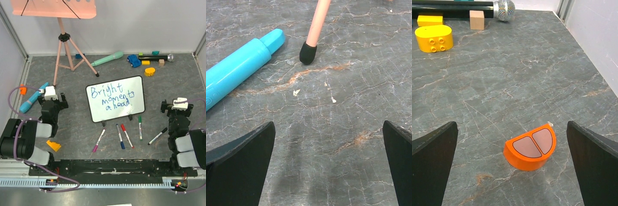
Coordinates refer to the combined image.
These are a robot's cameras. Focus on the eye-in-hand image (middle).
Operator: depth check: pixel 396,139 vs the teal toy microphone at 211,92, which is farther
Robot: The teal toy microphone at 211,92
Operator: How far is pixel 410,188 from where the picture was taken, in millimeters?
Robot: Around 99 mm
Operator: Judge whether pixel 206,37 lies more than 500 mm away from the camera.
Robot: Nope
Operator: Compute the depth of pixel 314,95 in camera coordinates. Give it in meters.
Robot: Around 0.23 m
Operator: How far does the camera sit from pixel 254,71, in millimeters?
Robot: Around 240 mm
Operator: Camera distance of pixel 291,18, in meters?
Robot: Around 0.29 m
